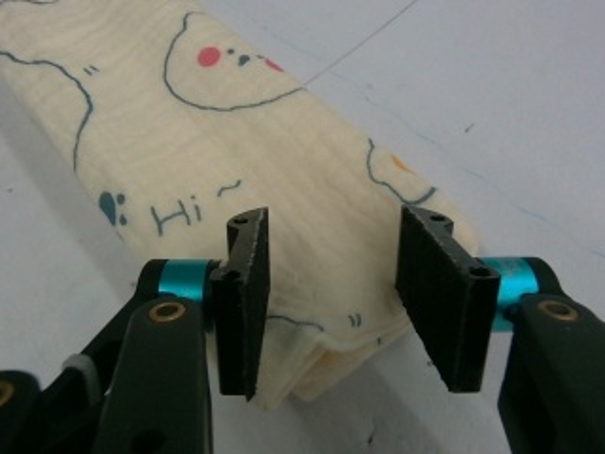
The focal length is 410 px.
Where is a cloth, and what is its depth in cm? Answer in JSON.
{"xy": [252, 142], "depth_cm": 10.6}
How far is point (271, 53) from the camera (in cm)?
16.1
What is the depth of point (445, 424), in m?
0.101
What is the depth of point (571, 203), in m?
0.120
